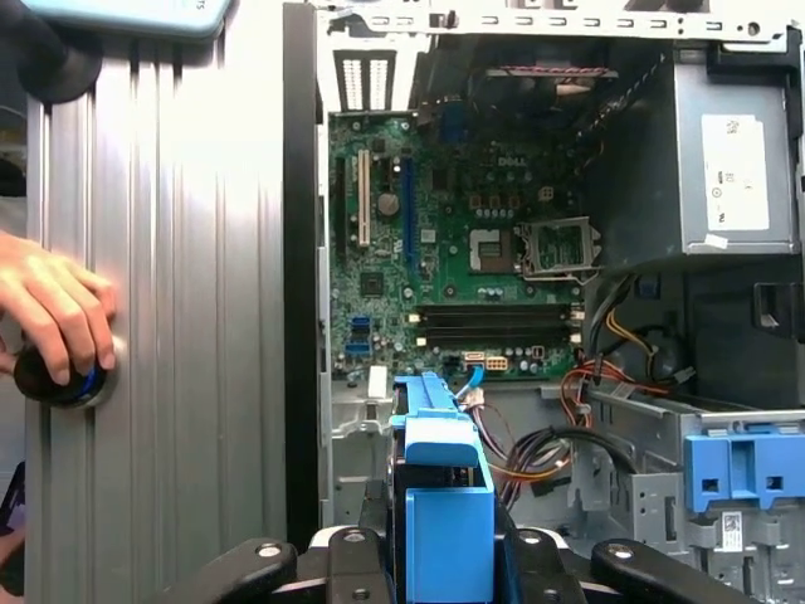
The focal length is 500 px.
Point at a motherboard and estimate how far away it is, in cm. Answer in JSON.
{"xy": [462, 239], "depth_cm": 46.1}
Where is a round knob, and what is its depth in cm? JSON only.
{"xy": [32, 376], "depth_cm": 40.2}
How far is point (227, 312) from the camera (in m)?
0.465
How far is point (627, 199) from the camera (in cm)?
39.6
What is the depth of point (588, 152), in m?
0.460
